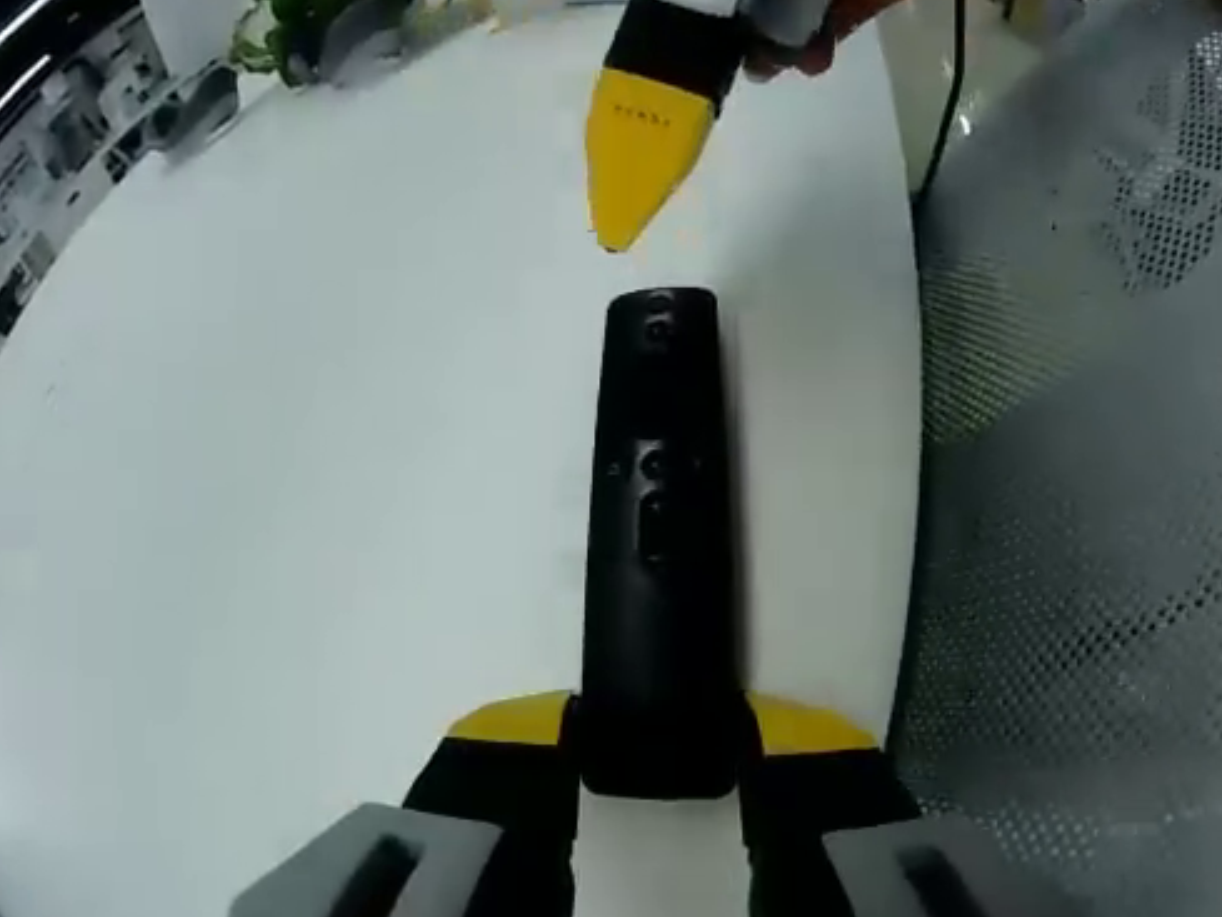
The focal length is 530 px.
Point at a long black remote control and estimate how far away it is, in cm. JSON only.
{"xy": [663, 713], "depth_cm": 9.9}
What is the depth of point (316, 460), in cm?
16.2
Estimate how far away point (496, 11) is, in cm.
39.2
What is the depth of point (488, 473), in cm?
15.8
